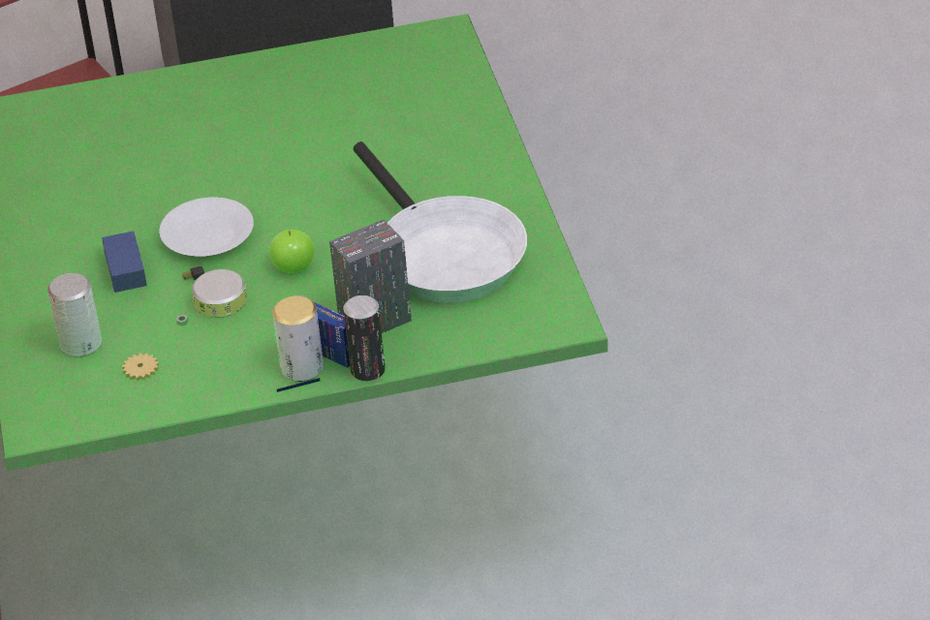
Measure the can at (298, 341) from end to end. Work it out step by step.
Physical size ~ 13.2 cm
Opposite edges: (292, 296), (304, 380)
Size in the image = sqrt((304 - 292)**2 + (380 - 296)**2) = 85 px
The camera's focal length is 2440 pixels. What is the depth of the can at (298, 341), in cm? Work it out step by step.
Depth = focal length * physical size / size in the image = 2440 * 13.2 / 85 = 378.9 cm
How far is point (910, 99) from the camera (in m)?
5.223
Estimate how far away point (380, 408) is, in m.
4.576
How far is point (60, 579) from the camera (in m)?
4.285
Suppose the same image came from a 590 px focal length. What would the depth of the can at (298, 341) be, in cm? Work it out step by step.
Depth = focal length * physical size / size in the image = 590 * 13.2 / 85 = 91.6 cm
